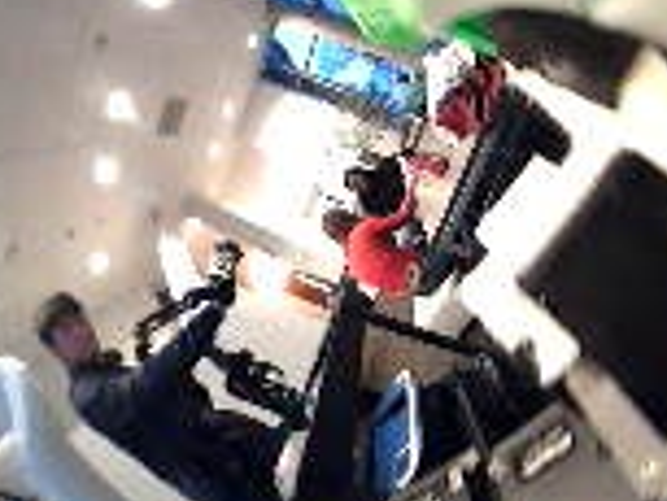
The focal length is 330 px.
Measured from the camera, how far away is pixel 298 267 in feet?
20.366

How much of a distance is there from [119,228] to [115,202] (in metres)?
0.447

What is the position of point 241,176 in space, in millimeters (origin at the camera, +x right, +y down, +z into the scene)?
(-1773, -1354, 6216)

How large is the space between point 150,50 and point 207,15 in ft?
3.705

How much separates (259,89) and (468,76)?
566.5 centimetres

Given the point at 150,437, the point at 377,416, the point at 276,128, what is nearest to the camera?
the point at 150,437

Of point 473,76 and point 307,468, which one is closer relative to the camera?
point 307,468

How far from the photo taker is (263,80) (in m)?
5.783

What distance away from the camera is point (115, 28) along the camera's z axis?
2.840 metres

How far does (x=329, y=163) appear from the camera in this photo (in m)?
5.854

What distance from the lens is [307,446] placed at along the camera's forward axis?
2.116ft

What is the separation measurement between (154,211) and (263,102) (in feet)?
9.111

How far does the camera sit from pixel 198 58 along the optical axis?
432.2cm

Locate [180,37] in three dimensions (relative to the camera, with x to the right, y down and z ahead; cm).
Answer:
(-221.3, -276.8, 377.8)

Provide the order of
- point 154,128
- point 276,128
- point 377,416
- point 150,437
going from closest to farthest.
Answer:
1. point 150,437
2. point 377,416
3. point 154,128
4. point 276,128

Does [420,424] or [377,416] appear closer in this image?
[420,424]

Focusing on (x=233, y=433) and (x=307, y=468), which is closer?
(x=307, y=468)

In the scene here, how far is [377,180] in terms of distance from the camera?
2.467 metres

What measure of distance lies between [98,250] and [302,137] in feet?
12.573

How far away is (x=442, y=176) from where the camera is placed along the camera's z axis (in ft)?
4.369

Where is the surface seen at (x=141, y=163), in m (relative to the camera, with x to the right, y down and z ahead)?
(-2.781, -1.114, 4.371)

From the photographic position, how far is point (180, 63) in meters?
4.073

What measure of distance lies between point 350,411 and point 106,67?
4198mm
